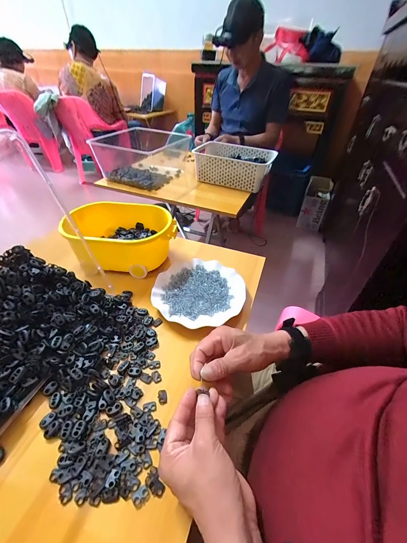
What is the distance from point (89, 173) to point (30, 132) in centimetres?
55.5

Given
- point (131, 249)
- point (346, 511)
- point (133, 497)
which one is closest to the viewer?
point (346, 511)

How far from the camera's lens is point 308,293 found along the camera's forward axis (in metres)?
1.443

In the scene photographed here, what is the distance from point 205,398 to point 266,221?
4.950 ft

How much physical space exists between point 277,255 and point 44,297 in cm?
132.8

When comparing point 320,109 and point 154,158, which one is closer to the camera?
point 154,158

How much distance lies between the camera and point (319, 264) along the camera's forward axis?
1.454 meters

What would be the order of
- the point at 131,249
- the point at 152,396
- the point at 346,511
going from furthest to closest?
the point at 131,249 > the point at 152,396 > the point at 346,511

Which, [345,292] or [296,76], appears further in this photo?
[296,76]

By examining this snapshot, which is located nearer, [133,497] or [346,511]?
[346,511]

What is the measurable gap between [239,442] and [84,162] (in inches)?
109.51

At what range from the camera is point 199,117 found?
1794 mm

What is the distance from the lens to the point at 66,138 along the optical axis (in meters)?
1.906

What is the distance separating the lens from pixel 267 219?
5.385ft

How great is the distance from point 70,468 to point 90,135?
2197mm

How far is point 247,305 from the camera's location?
0.470 metres

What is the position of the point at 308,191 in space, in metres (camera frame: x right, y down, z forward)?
(0.775, -0.590, 1.738)

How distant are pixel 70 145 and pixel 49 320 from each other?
2123 mm

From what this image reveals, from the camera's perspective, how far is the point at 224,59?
1.216 m

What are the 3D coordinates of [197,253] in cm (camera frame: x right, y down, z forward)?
(-1.6, -5.0, 63.5)

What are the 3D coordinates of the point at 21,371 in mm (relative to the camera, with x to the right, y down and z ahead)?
(-258, 142, 333)

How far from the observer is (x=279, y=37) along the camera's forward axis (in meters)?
1.263

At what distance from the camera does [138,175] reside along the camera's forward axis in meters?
0.936
